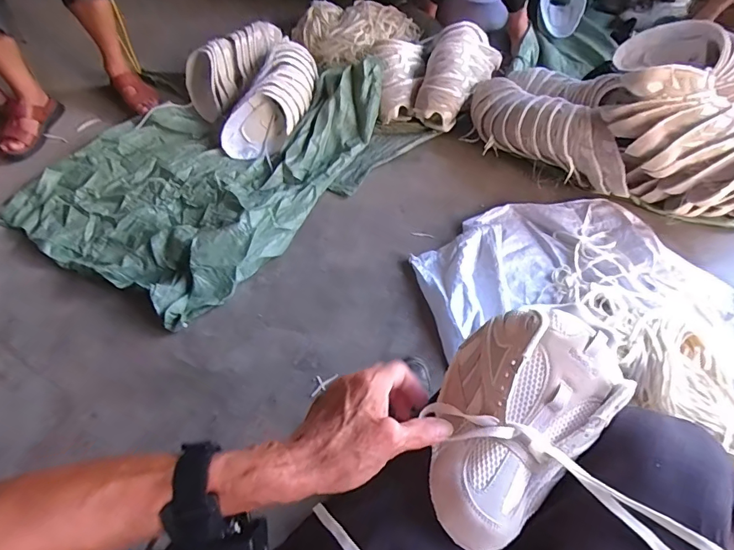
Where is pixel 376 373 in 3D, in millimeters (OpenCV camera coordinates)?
(8, 79, 350)

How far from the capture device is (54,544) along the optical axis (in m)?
0.257

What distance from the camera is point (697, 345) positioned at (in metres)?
0.887

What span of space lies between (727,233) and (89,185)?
1.653 metres

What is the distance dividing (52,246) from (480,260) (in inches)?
39.17

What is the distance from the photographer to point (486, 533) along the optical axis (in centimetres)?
31.1

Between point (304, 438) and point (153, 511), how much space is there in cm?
10.3

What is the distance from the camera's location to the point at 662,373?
83.3 cm

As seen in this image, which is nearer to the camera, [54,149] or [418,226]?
[418,226]

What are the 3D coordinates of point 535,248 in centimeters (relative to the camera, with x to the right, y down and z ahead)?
(41.5, -6.5, 107.2)

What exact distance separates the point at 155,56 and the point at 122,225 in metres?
0.594

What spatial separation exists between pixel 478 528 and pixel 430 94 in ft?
3.721

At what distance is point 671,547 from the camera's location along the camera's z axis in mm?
308

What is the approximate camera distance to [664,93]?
0.935m

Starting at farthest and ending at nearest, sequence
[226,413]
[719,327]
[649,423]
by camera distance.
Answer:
[719,327] > [226,413] > [649,423]

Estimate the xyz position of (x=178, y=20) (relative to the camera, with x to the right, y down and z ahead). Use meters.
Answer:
(-0.575, -0.775, 1.327)

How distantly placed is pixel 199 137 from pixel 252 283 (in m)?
0.563

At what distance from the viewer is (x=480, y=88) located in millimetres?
1267

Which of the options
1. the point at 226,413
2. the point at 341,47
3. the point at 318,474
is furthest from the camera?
the point at 341,47

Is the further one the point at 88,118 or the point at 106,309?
the point at 88,118

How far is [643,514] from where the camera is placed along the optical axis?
31.6cm

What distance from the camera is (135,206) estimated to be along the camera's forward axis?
109.0 cm

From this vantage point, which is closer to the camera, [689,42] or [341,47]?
[689,42]
